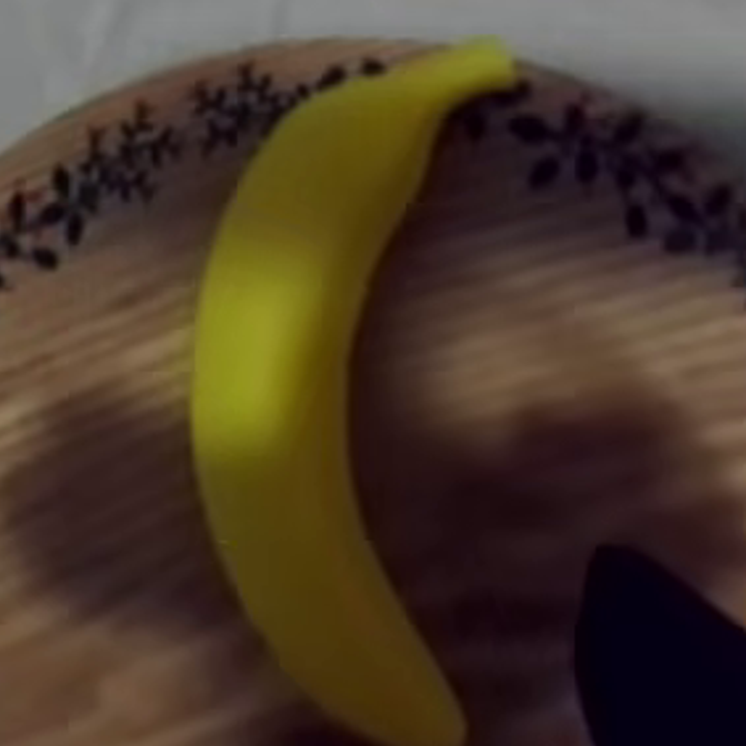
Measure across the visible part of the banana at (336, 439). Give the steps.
Physical size ≈ 12.7 cm
Edges: (317, 702), (364, 79)
Size in the image = √((364 - 317)² + (702 - 79)²) = 625 px
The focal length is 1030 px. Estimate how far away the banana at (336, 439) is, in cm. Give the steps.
Distance = focal length · physical size / size in the image = 1030 · 12.7 / 625 = 20.9 cm
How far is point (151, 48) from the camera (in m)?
0.25
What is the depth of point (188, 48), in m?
0.24
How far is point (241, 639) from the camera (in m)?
0.23
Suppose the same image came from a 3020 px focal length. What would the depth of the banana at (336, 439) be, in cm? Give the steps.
Distance = focal length · physical size / size in the image = 3020 · 12.7 / 625 = 61.4 cm
